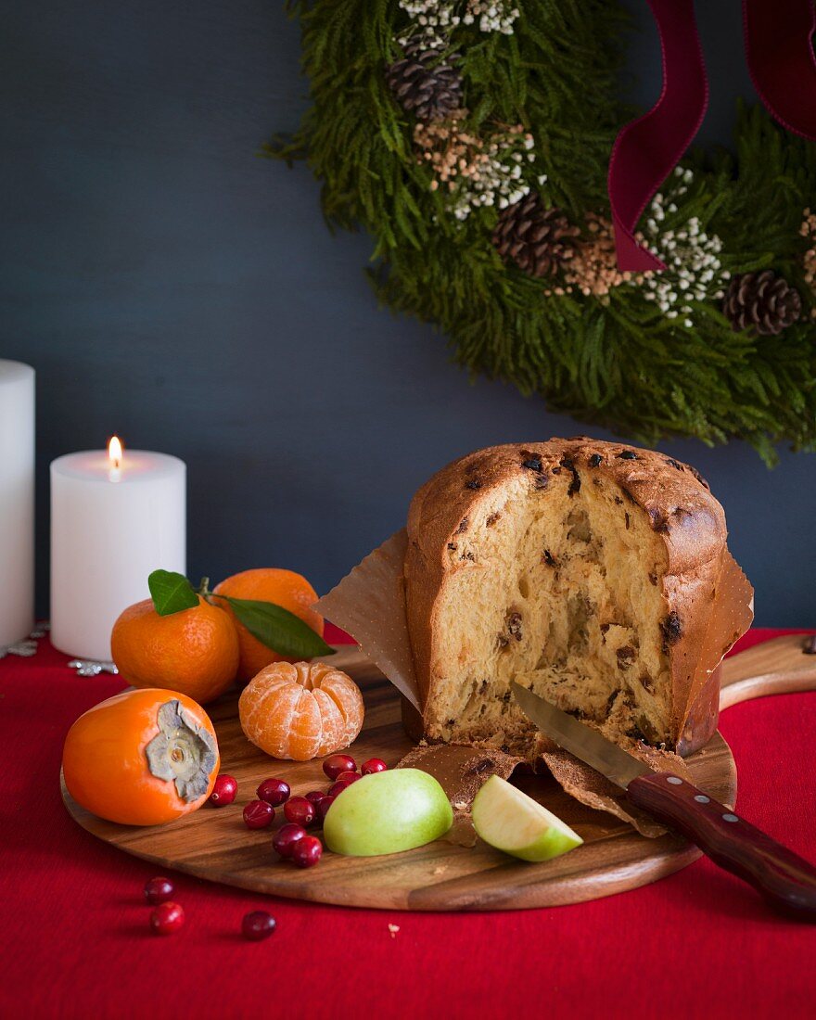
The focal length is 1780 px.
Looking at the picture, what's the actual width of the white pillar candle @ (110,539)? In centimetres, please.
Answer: My estimate is 8.4 cm.
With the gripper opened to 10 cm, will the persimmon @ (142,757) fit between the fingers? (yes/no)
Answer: yes
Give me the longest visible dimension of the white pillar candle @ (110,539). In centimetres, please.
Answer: Somewhere around 12.8 cm.
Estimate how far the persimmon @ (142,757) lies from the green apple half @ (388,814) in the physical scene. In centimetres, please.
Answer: Just about 11.9 cm.
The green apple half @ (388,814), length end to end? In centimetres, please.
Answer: I'd guess 6.0 cm.
